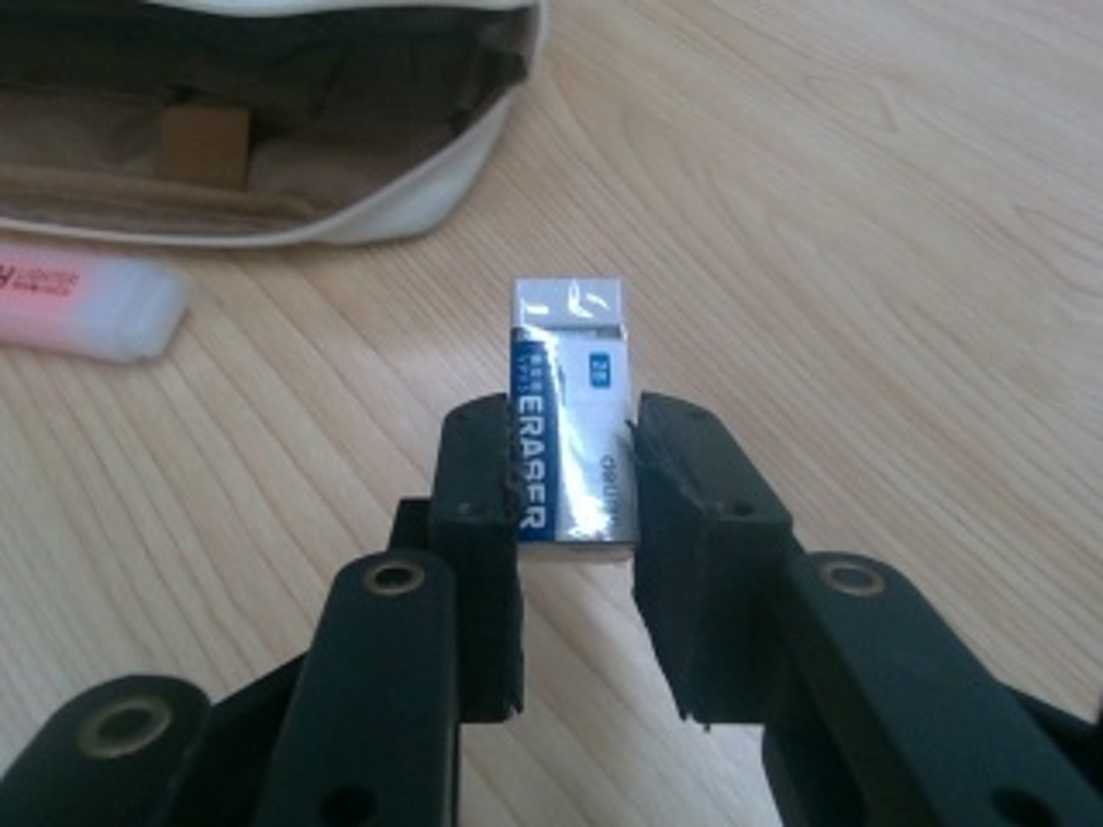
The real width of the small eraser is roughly 14mm.
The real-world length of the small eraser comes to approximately 34mm.
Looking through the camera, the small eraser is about 93mm away.
